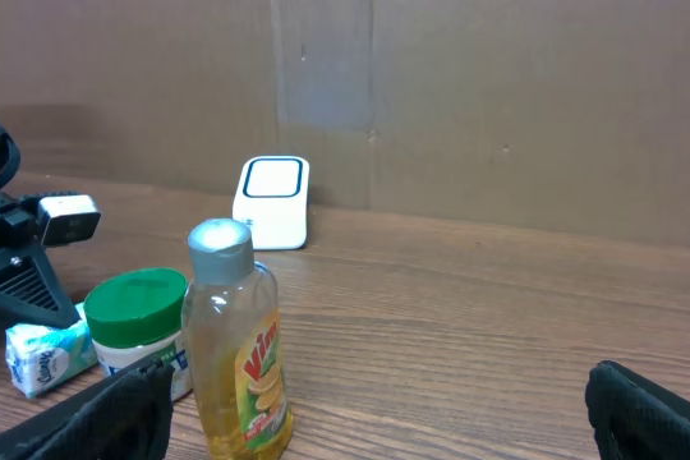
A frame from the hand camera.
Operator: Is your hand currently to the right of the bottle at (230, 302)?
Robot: Yes.
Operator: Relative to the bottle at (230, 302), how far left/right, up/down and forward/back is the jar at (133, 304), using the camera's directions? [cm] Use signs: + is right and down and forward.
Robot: (-9.2, 1.4, 6.7)
